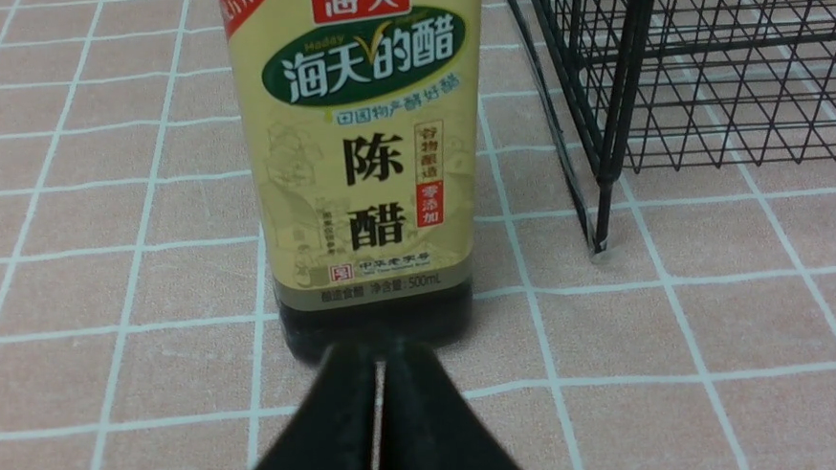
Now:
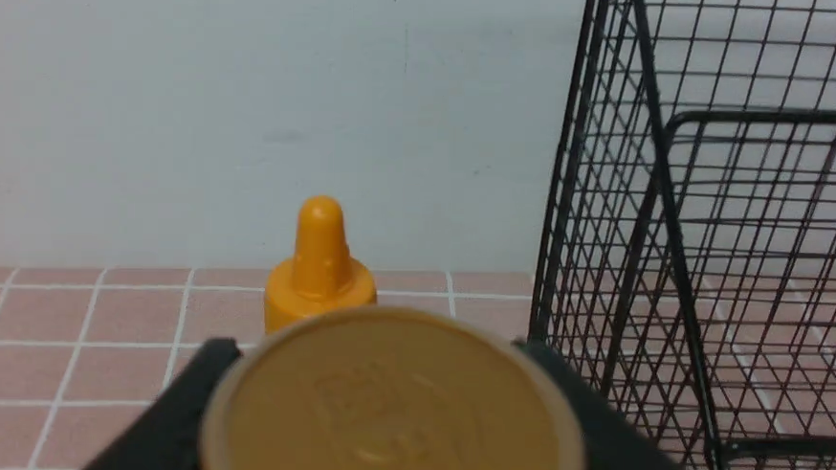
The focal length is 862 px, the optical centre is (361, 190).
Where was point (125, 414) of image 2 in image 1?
[149, 43]
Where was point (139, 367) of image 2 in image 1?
[151, 12]
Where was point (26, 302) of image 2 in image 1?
out of view
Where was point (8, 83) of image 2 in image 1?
out of view
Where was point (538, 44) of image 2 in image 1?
out of view
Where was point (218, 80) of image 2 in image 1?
out of view
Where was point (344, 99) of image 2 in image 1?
out of view
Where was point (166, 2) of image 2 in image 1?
out of view
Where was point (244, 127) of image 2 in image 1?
out of view
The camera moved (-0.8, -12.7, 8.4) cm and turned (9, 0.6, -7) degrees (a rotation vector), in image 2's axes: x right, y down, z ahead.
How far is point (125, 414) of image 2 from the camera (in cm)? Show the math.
Same point in image 1: (149, 43)
Lens distortion: small
Corrected for the turn = (149, 43) rotated by (-9, -0.6, 7) degrees = (154, 154)
Shift in y = 154 - 414 = -260 px
Pixels from centre = 154 - 190 = -36 px
Depth = (focal length * move down - pixels from centre * move ahead) / shift = (862 * (-12.7) - (-36) * 8.4) / (-260) = (-10947.4 - (-302.4)) / (-260) = -10645 / (-260) = 40.9 cm
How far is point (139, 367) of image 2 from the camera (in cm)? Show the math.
Same point in image 1: (151, 12)
Lens distortion: small
Corrected for the turn = (151, 12) rotated by (-9, -0.6, 7) degrees = (161, 125)
Shift in y = 125 - 367 = -242 px
Pixels from centre = 125 - 190 = -65 px
Depth = (focal length * move down - pixels from centre * move ahead) / shift = (862 * (-12.7) - (-65) * 8.4) / (-242) = (-10947.4 - (-546)) / (-242) = -10401.4 / (-242) = 43.0 cm
